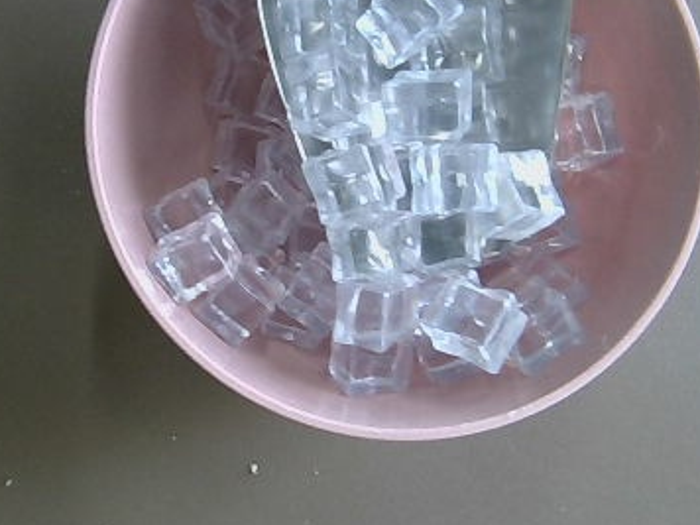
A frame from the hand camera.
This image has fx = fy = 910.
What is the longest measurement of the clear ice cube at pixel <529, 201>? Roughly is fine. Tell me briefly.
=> I'd say 1 inch.
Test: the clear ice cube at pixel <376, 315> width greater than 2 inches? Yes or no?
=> No.
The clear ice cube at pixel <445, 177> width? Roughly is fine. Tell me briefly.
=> Around 1 inch across.
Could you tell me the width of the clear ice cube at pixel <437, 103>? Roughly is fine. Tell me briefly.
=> It's about 1 inch across.
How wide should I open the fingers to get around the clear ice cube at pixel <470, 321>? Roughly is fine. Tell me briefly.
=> I'd put it at 1 inch.
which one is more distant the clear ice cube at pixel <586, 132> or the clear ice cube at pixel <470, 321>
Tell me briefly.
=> The clear ice cube at pixel <586, 132> sits farther back.
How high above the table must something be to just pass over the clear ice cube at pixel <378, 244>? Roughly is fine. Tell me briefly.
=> It reaches 3 inches.
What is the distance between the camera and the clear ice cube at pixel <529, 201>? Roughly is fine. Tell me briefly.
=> 11 inches or so.
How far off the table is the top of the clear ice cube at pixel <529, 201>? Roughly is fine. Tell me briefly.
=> It reaches 4 inches.
